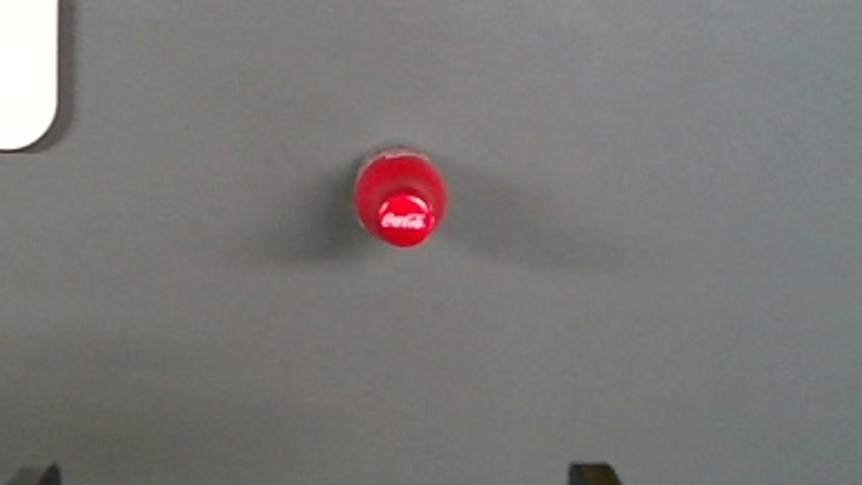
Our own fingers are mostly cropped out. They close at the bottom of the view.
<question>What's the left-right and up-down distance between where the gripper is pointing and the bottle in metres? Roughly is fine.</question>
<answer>right by 0.03 meters and up by 0.00 meters</answer>
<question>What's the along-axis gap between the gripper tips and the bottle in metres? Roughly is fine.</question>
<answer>0.35 meters</answer>
